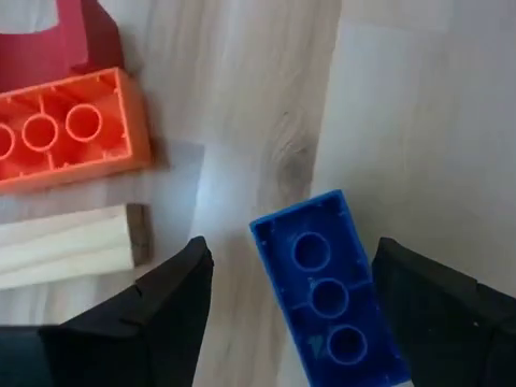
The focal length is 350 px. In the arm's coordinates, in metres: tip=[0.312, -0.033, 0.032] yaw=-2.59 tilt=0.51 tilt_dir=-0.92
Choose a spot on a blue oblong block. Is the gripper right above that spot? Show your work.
Blue oblong block: at (326, 290)
Spot straight below the gripper: (290, 257)
Offset right in the image ~ 0.011 m
Offset up in the image ~ -0.010 m
Image right, in the arm's axes = (cos(yaw), sin(yaw)) = (cos(-2.59), sin(-2.59)) = (-0.852, -0.524)
Image up, in the arm's axes = (-sin(yaw), cos(yaw)) = (0.524, -0.852)
Move = offset right * image right + offset up * image up = 0.011 * (-0.852, -0.524) + (-0.010) * (0.524, -0.852) = (-0.015, 0.003) m
Target = tip + move = (0.312, -0.033) + (-0.015, 0.003) = (0.297, -0.030) m
Length of the move = sqrt((-0.015)**2 + 0.003**2) = 0.015 m
Lined up (within 0.02 m)? 0.015 < 0.02, so yes
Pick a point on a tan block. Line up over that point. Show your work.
Tan block: at (36, 249)
Spot straight below the gripper: (290, 257)
Offset right in the image ~ -0.090 m
Offset up in the image ~ 0.003 m
Image right, in the arm's axes = (cos(yaw), sin(yaw)) = (cos(-2.59), sin(-2.59)) = (-0.852, -0.524)
Image up, in the arm's axes = (-sin(yaw), cos(yaw)) = (0.524, -0.852)
Move = offset right * image right + offset up * image up = -0.090 * (-0.852, -0.524) + 0.003 * (0.524, -0.852) = (0.078, 0.045) m
Target = tip + move = (0.312, -0.033) + (0.078, 0.045) = (0.390, 0.012) m
Length of the move = sqrt(0.078**2 + 0.045**2) = 0.090 m
Lined up before the move (within 0.02 m)? 0.090 >= 0.02, so no
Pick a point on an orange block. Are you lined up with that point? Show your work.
Orange block: at (42, 133)
Spot straight below the gripper: (290, 257)
Offset right in the image ~ -0.086 m
Offset up in the image ~ 0.043 m
Image right, in the arm's axes = (cos(yaw), sin(yaw)) = (cos(-2.59), sin(-2.59)) = (-0.852, -0.524)
Image up, in the arm's axes = (-sin(yaw), cos(yaw)) = (0.524, -0.852)
Move = offset right * image right + offset up * image up = -0.086 * (-0.852, -0.524) + 0.043 * (0.524, -0.852) = (0.096, 0.008) m
Target = tip + move = (0.312, -0.033) + (0.096, 0.008) = (0.408, -0.025) m
Length of the move = sqrt(0.096**2 + 0.008**2) = 0.096 m
Lined up (within 0.02 m)? 0.096 >= 0.02, so no
